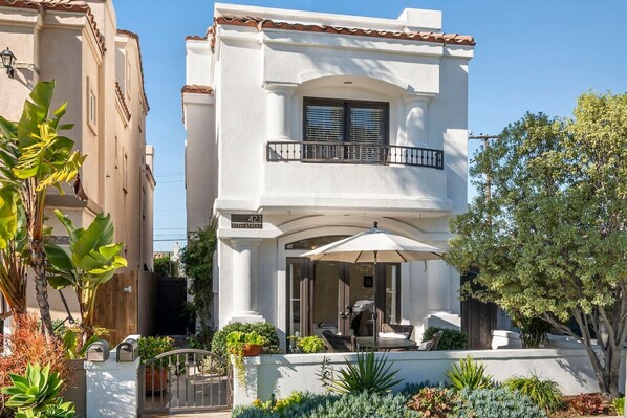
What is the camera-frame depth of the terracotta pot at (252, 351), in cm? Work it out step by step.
Edges: (243, 350), (262, 350)
Physical size parallel to the image plane: about 32.4 cm
Size in pixels = 262 - 243 = 19 px
Focal length: about 580 px
Distance = focal length * physical size / size in pixels = 580 * 32.4 / 19 = 989.1 cm
